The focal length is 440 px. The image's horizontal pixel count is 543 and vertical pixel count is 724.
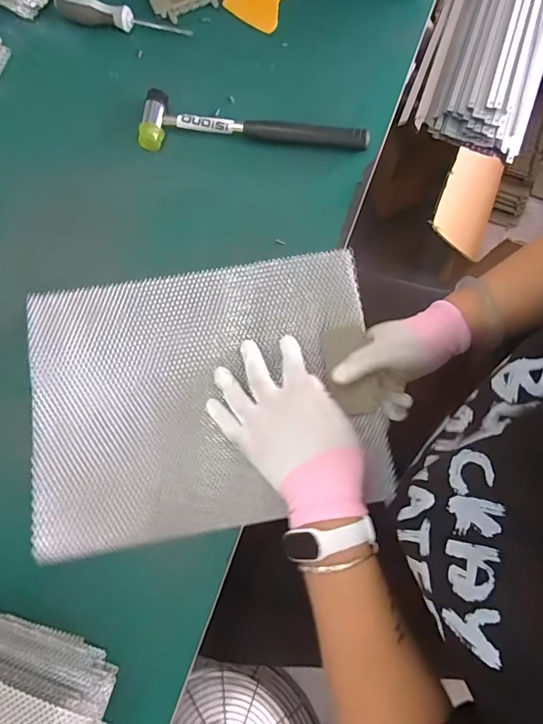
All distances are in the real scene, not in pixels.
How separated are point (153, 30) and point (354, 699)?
67.8 centimetres

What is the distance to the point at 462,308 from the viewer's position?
1.377 ft

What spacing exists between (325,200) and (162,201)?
0.593 ft

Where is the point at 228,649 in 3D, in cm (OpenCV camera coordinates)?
(-5.2, 35.3, 54.9)

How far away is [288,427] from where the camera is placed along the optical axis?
1.283 ft

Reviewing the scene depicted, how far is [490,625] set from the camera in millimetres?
238

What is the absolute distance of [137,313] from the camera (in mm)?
455

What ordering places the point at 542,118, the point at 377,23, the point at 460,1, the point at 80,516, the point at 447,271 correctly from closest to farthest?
1. the point at 80,516
2. the point at 377,23
3. the point at 460,1
4. the point at 542,118
5. the point at 447,271

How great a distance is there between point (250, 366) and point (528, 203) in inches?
34.36

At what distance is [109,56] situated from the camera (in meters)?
0.518

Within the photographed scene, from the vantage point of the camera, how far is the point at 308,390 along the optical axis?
1.324 feet

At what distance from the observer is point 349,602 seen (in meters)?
0.339

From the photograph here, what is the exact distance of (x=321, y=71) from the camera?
50.7 cm

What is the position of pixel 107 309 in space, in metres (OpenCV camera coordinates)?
(-0.167, -0.053, 0.456)

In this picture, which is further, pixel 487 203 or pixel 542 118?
pixel 542 118

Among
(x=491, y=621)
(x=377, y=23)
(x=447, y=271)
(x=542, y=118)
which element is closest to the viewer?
(x=491, y=621)

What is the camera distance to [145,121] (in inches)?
18.75

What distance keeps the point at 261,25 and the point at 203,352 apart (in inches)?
15.30

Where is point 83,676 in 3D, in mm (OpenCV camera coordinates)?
(-154, 259, 373)

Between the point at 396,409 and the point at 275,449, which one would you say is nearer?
the point at 275,449

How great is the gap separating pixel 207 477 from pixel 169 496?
0.126 feet

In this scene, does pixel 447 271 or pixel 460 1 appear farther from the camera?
pixel 447 271

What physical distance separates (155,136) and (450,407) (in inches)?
18.10
